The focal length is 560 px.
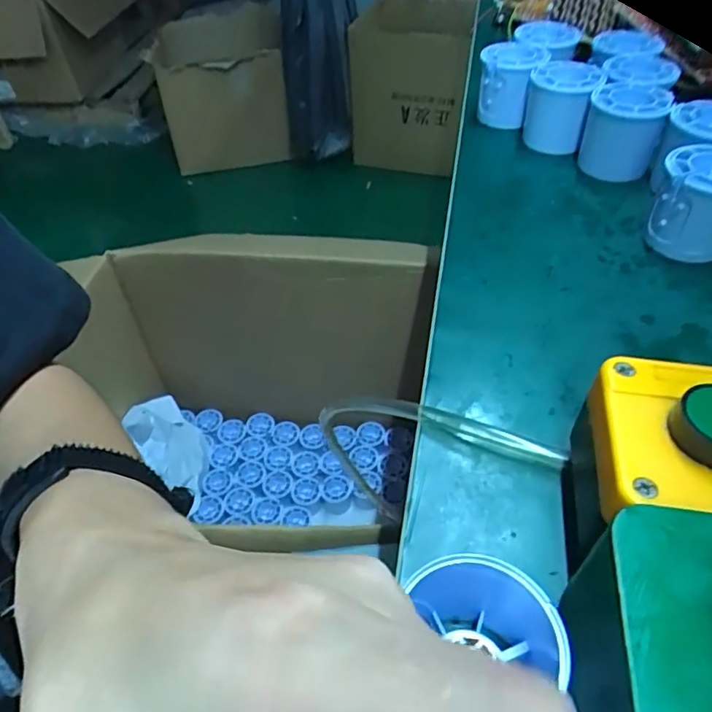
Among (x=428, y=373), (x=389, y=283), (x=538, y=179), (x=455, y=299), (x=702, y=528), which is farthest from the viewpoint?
(x=389, y=283)

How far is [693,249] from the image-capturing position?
349mm

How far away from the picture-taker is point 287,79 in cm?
178.4

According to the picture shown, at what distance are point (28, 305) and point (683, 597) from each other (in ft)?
1.027

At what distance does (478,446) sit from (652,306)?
0.493ft

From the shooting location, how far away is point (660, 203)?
350 millimetres

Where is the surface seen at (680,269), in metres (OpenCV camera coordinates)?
(0.205, -0.055, 0.355)

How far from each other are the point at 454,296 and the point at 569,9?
440 mm

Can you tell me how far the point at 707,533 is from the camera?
16.8 cm

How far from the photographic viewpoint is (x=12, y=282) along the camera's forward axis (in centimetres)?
29.2

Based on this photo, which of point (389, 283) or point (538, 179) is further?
point (389, 283)

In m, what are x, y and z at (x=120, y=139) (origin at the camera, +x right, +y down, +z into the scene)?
(-0.869, -0.799, 2.078)

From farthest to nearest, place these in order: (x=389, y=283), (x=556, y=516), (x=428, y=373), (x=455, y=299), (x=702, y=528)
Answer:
(x=389, y=283) > (x=455, y=299) > (x=428, y=373) > (x=556, y=516) > (x=702, y=528)

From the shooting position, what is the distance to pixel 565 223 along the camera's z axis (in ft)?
1.287

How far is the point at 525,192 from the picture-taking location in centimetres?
42.3

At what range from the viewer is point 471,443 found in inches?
10.64

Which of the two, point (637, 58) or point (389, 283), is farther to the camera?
point (389, 283)

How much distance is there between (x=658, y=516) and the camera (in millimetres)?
172

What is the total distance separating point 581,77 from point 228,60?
1596 mm

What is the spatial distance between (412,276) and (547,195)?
0.443 meters

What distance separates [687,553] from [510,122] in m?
0.426

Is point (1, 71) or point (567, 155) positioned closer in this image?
point (567, 155)

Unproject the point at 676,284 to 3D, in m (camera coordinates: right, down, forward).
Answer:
(0.197, -0.044, 0.345)
